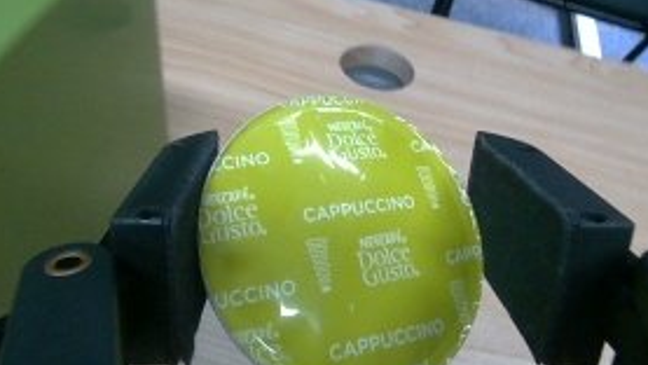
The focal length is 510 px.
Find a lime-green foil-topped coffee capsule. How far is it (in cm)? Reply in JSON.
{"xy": [340, 246], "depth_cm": 7.7}
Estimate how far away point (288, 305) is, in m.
0.076
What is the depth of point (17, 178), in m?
0.123
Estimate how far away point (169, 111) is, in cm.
28.7
